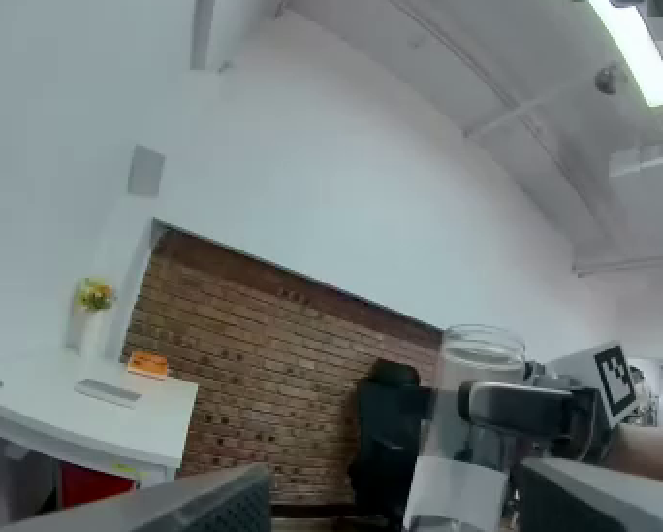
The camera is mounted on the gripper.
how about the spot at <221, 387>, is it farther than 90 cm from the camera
yes
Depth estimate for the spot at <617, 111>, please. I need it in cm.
approx. 148.8 cm
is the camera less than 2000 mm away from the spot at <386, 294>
yes
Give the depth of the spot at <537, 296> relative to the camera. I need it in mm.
approx. 2320 mm
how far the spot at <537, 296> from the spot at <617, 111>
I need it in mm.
approx. 1735 mm
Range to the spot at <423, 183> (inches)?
approx. 77.4 in
